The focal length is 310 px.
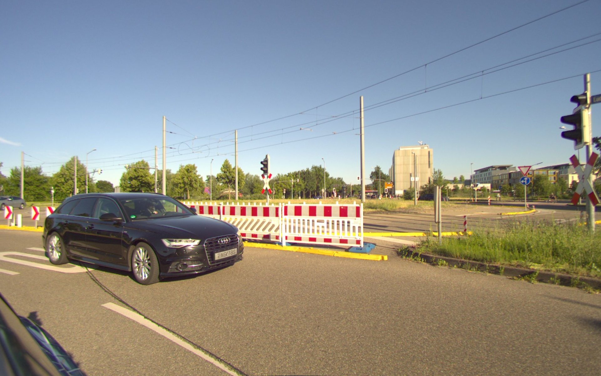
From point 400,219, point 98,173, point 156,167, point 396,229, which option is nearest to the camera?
point 396,229

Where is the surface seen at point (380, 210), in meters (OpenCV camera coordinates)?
(5.43, 1.47, 19.95)

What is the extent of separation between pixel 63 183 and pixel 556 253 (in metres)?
80.4

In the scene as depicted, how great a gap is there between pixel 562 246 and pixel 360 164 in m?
19.7

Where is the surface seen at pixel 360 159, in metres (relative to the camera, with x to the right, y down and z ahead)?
(5.11, -2.13, 24.63)

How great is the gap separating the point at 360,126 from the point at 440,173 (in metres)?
56.0

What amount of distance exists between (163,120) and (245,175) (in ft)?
161

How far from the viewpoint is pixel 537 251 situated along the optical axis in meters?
5.23

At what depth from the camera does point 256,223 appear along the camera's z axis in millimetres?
12984

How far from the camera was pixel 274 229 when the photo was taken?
10599 mm

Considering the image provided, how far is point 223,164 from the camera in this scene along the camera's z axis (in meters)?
79.0

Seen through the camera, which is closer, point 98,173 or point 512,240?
point 512,240

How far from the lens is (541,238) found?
17.3 feet

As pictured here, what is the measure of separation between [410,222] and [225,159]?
233 feet

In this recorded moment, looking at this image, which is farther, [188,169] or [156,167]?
[188,169]

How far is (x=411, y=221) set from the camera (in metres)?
13.1

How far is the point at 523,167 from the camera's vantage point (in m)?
22.8

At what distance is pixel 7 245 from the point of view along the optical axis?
28.3ft

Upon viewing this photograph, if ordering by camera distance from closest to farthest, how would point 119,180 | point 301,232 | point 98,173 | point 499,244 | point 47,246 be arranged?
point 499,244 < point 47,246 < point 301,232 < point 98,173 < point 119,180

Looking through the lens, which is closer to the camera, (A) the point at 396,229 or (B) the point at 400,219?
(A) the point at 396,229

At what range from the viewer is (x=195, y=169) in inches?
3001

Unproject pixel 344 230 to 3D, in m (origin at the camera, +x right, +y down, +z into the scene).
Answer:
(1.61, 1.39, 10.33)

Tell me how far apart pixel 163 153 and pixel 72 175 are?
166ft
